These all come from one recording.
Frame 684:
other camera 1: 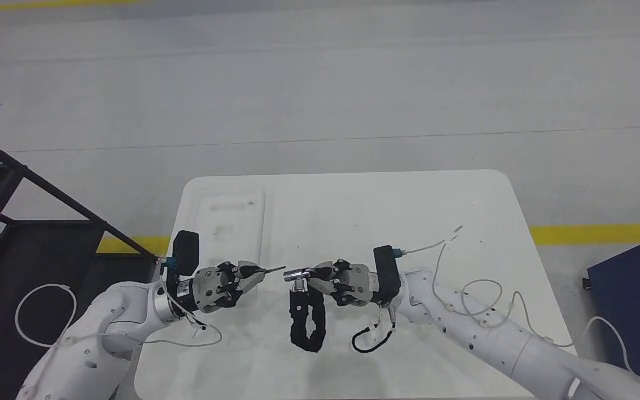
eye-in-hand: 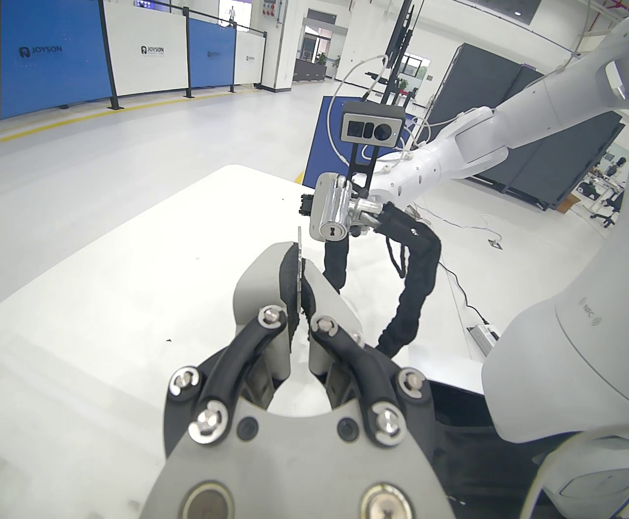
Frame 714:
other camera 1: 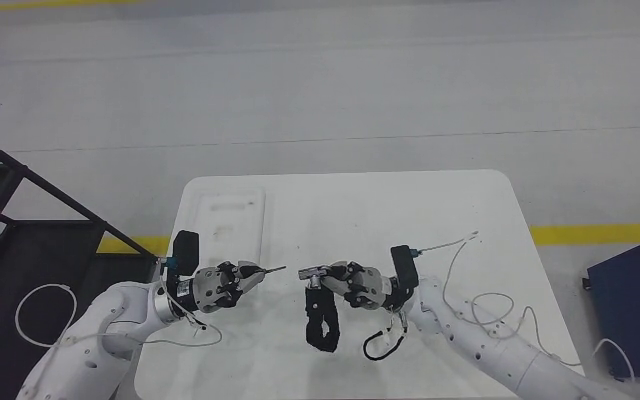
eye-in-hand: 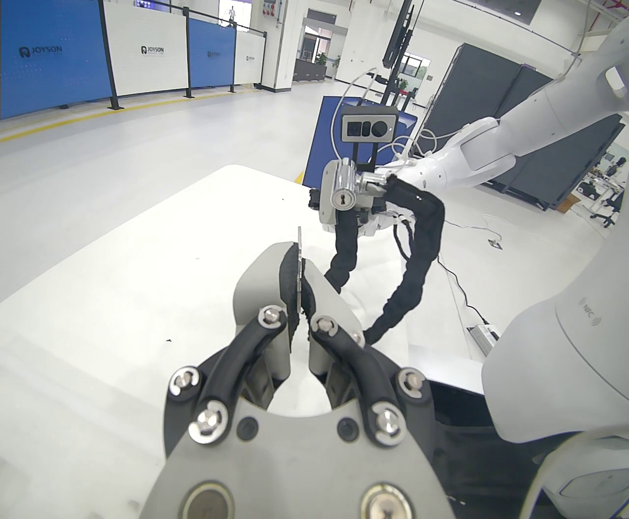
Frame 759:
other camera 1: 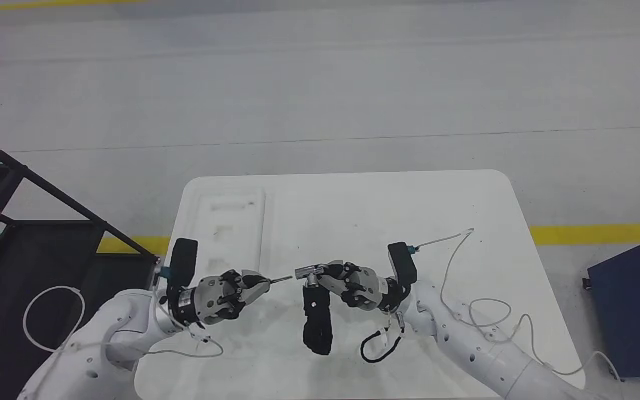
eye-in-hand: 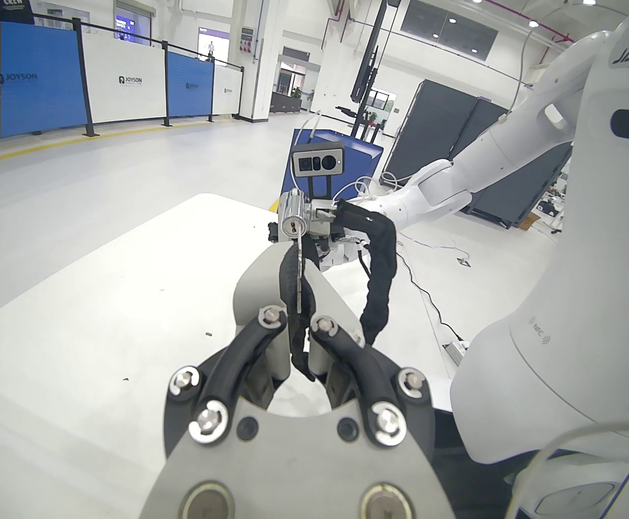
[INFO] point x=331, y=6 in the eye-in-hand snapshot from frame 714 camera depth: 5.09 m
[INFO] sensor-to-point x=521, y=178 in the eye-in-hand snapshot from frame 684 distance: 3.35 m
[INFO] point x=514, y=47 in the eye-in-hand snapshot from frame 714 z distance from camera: 4.15 m
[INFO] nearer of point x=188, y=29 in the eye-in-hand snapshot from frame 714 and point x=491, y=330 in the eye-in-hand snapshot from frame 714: point x=491, y=330 in the eye-in-hand snapshot from frame 714
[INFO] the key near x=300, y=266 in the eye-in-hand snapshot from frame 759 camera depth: 0.13 m
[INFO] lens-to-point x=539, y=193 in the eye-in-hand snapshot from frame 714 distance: 3.36 m
